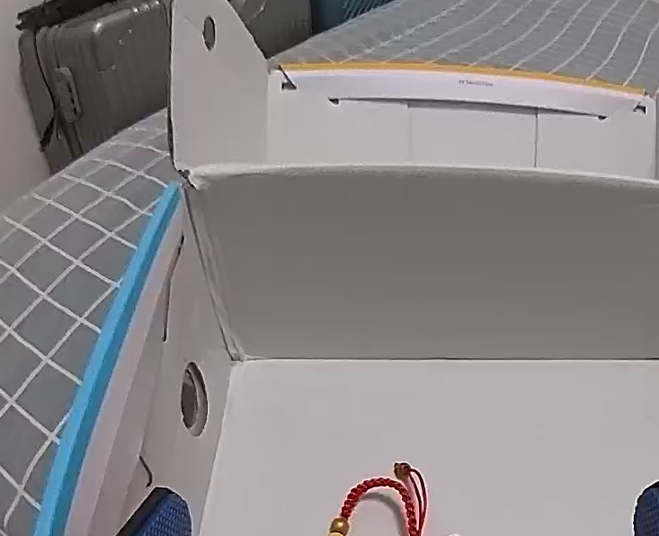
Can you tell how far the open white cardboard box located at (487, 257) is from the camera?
253 mm
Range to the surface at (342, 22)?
981 mm
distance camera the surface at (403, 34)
844 mm
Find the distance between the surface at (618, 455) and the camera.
242 mm
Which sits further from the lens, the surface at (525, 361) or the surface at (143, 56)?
The surface at (143, 56)
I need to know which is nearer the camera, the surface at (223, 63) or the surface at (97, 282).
The surface at (223, 63)
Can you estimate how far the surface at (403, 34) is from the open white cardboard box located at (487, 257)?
702 mm
